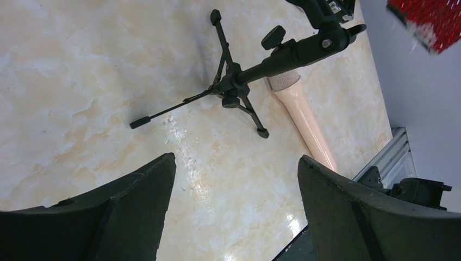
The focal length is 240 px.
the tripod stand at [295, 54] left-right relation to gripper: Right.
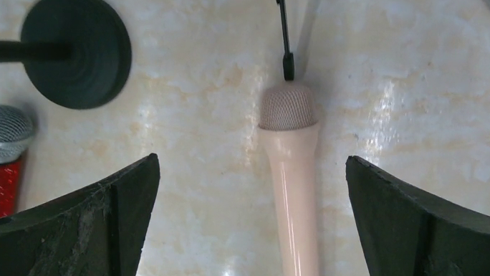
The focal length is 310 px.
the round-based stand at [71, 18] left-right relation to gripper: Left.
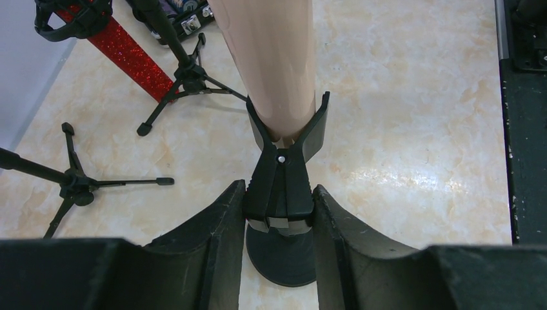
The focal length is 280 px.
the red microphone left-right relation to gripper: Left.
